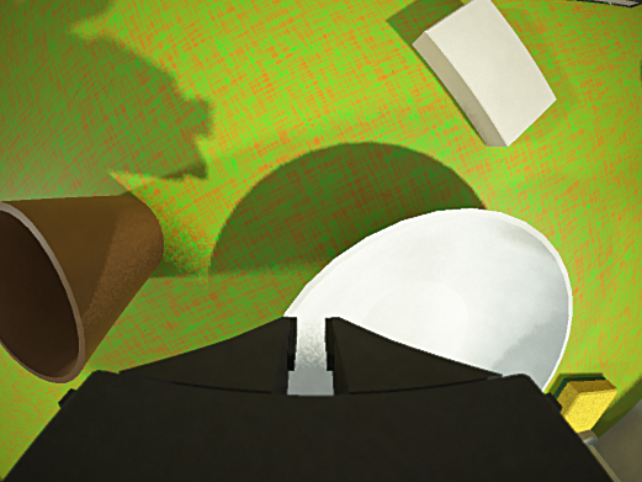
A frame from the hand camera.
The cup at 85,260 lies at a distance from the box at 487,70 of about 7.8 inches.
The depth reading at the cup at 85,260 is 3.5 inches.
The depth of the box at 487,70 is 5.0 inches.
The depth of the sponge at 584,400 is 7.6 inches.
